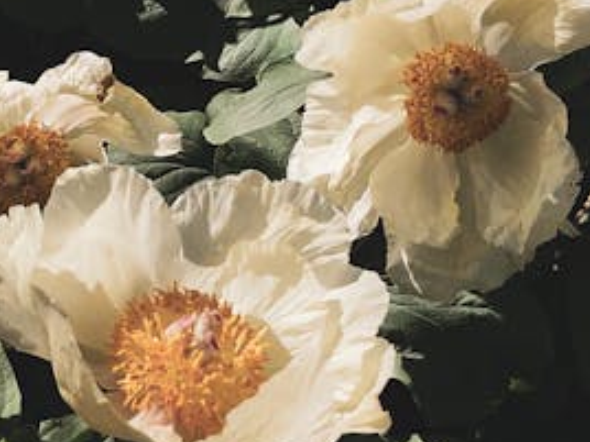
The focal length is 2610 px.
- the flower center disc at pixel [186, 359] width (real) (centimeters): 4.5
